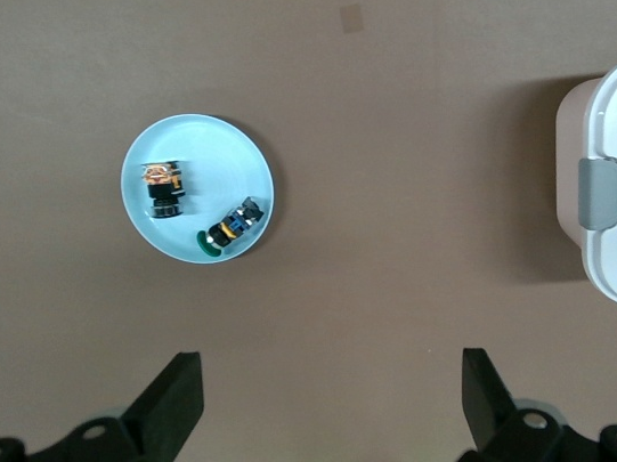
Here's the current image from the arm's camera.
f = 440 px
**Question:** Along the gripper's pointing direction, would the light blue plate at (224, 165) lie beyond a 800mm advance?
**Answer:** nope

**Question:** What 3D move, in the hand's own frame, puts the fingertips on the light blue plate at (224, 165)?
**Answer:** left: 16.0cm / up: 6.2cm / forward: 38.3cm

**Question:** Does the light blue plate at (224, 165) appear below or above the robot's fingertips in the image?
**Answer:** above

